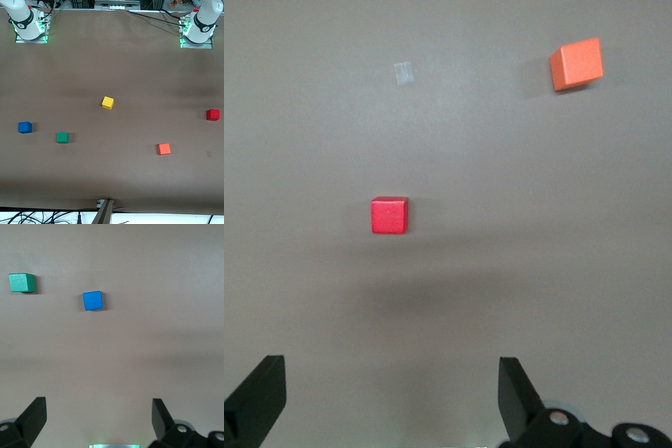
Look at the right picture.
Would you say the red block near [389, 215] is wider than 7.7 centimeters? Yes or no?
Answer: No
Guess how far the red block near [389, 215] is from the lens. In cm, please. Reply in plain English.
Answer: The distance from the camera to the red block near [389, 215] is 52.0 centimeters.
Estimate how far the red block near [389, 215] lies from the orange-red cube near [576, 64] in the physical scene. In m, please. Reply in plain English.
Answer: A straight line from the orange-red cube near [576, 64] to the red block near [389, 215] would be 0.320 meters long.
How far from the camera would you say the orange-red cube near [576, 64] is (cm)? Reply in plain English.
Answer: Relative to the camera, the orange-red cube near [576, 64] sits at a depth of 47.1 centimeters.
